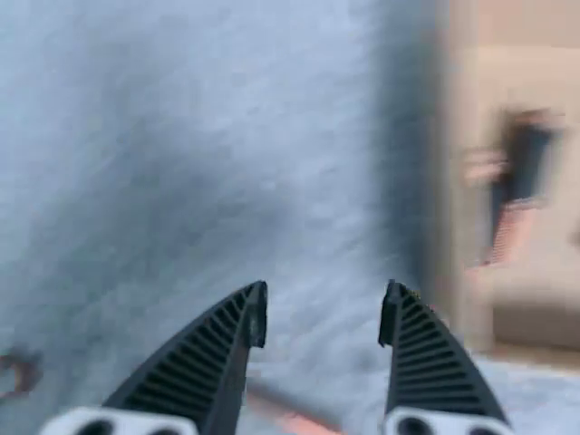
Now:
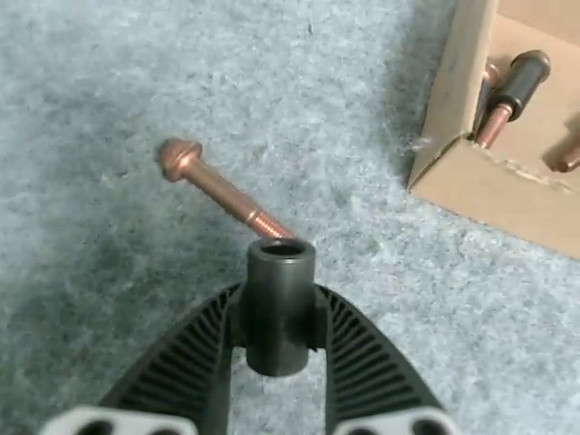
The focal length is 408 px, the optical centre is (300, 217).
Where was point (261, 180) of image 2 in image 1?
[280, 371]
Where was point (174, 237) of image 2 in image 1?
out of view
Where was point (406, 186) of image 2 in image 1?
hidden
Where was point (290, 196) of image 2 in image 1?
[313, 378]
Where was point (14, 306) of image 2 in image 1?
out of view
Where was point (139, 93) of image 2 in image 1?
[148, 309]
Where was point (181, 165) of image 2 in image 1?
hidden
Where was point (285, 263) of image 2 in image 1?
out of view
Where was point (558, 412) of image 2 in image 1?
out of view
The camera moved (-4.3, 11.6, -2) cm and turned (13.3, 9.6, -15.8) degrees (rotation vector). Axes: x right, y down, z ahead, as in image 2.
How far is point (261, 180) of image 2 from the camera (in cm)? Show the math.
Match in image 1: (280, 371)
Lens distortion: small
With the camera's turn undone = (280, 371) rotated by (-13.3, -9.6, 15.8) degrees = (141, 475)
Parallax in y = 475 - 180 = 295 px
Pixels from centre = 475 - 217 = 258 px
Depth = (focal length · move down - pixels from centre · move ahead) / parallax = (408 · 11.6 - 258 · (-2)) / 295 = (4732.8 - (-516)) / 295 = 5248.8 / 295 = 17.8 cm
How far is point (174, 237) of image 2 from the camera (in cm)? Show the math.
Match in image 1: out of view, so can't triangulate
Estimated depth ≈ 16.3 cm
